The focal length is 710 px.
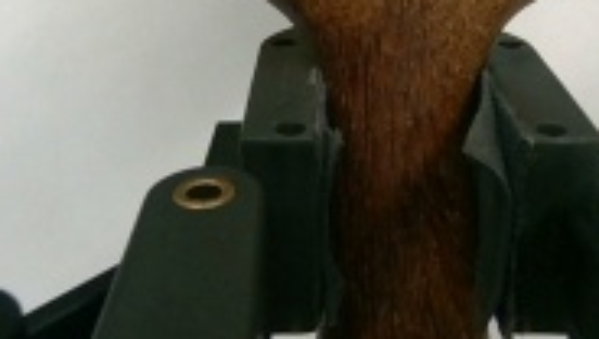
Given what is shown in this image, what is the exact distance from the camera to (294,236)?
79 mm

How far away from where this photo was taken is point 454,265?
0.083m

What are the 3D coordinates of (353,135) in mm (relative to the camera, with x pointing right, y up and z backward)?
(7, 4, -87)

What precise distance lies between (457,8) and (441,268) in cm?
3.0

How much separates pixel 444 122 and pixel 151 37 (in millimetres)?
190

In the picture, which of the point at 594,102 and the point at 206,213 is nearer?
the point at 206,213

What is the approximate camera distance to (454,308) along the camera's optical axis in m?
0.082

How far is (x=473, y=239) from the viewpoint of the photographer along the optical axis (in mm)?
84

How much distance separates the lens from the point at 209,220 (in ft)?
0.235

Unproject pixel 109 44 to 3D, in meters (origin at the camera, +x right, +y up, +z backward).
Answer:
(-0.068, 0.045, -0.256)

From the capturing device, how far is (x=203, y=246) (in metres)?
0.068

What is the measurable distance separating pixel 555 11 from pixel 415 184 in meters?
0.194

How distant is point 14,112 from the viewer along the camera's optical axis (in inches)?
9.55

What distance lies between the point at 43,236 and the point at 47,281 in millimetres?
15

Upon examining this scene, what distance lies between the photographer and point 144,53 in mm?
253

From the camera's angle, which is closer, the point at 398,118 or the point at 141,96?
the point at 398,118

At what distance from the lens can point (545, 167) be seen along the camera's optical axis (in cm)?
7.2

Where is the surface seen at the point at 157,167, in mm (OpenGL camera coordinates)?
(-44, 1, -228)

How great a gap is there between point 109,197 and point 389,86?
158mm

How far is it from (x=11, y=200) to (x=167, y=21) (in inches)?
3.29
